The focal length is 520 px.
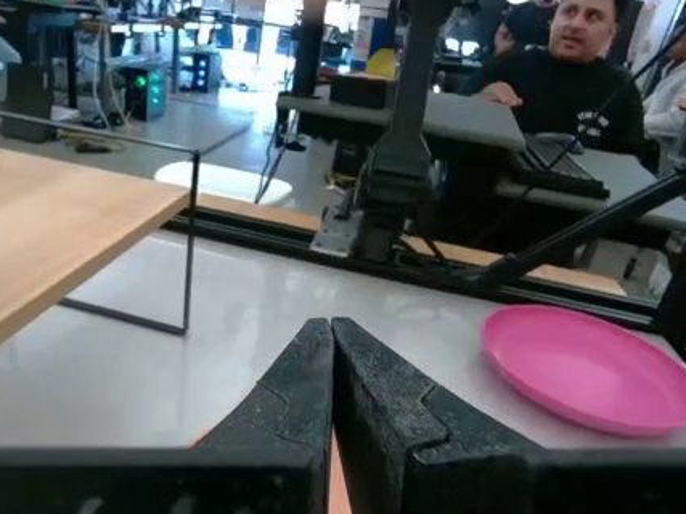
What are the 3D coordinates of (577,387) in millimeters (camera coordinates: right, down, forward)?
(225, 127, 532)

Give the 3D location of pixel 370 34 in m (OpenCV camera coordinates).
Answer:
(0.055, -0.478, 1.129)

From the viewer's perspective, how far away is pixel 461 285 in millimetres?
680

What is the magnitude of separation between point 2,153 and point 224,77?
4.268 m

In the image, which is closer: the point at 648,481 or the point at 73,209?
the point at 648,481

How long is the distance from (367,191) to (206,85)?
418.1 centimetres

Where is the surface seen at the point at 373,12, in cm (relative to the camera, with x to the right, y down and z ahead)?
(6.0, -51.1, 109.6)

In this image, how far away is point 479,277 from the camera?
68.4 cm

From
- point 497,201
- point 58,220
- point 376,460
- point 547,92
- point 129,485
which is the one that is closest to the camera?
point 129,485

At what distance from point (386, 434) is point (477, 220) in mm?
982

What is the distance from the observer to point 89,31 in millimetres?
3511

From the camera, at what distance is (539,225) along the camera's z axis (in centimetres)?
100.2

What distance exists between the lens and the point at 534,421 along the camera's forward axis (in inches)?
18.84

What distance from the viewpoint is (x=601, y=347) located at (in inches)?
23.29

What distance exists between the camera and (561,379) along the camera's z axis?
21.17 inches

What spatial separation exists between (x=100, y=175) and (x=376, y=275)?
373mm

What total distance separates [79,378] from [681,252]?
2.197 feet

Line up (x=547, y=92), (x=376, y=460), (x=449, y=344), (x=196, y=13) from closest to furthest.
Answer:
(x=376, y=460) < (x=449, y=344) < (x=547, y=92) < (x=196, y=13)

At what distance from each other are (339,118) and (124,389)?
2.304ft

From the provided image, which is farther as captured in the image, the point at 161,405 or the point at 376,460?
the point at 161,405

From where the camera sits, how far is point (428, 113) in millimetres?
1013

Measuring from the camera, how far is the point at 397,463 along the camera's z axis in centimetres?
6.1

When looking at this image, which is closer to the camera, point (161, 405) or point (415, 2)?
point (161, 405)
